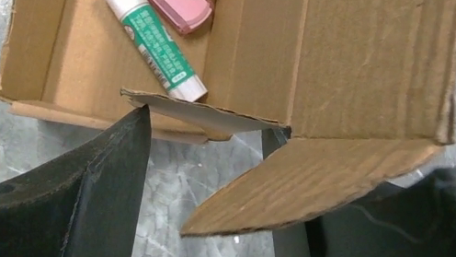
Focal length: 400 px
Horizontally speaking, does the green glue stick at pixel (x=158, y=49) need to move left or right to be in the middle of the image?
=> Right.
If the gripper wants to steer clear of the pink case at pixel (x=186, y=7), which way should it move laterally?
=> Right.
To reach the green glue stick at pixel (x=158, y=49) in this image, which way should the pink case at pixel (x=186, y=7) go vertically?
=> Down.
